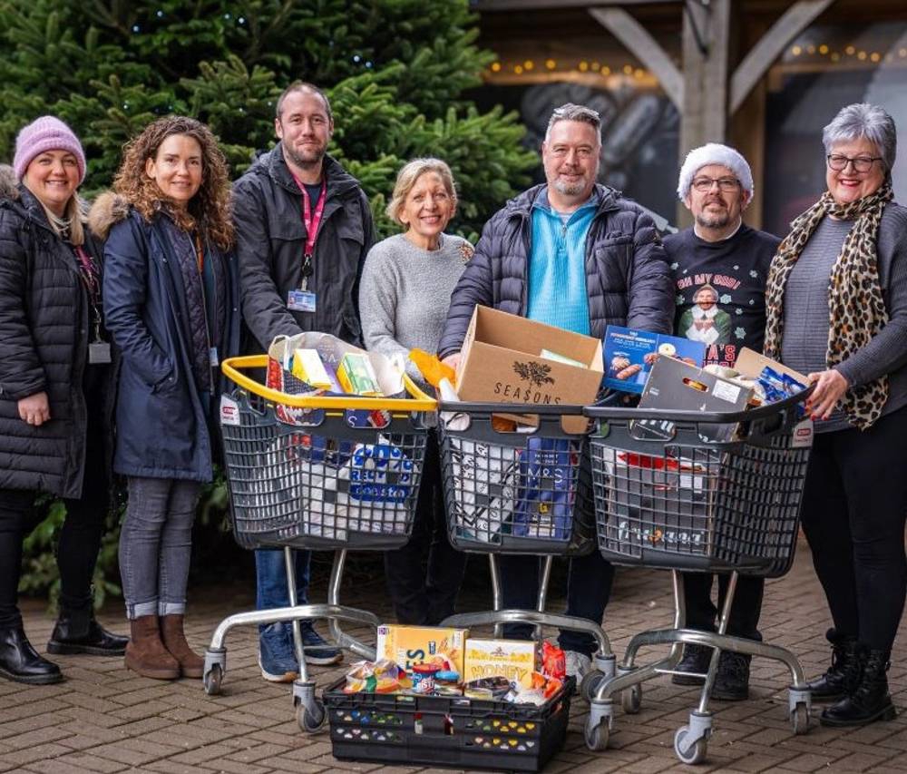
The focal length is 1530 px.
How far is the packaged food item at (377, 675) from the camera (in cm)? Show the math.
Edge pixels: (344, 683), (411, 683)
Actual size ≈ 21.3 cm
Size in pixels = 411 − 344 = 67 px
Depth = focal length × actual size / size in pixels = 1530 × 21.3 / 67 = 486.4 cm
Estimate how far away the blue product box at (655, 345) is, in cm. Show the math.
Edge pixels: (603, 350), (703, 367)
Actual size ≈ 33.3 cm
Size in pixels = √((703 − 603)² + (367 − 350)²) = 101 px
Depth = focal length × actual size / size in pixels = 1530 × 33.3 / 101 = 504.4 cm
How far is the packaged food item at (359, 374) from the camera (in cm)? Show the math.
Edge pixels: (336, 376), (376, 376)
Actual size ≈ 13.1 cm
Size in pixels = 376 − 336 = 40 px
Depth = focal length × actual size / size in pixels = 1530 × 13.1 / 40 = 501.1 cm
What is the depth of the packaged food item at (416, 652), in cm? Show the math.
Edge pixels: (376, 646), (464, 652)
Actual size ≈ 28.3 cm
Size in pixels = √((464 − 376)² + (652 − 646)²) = 88 px
Depth = focal length × actual size / size in pixels = 1530 × 28.3 / 88 = 492.0 cm
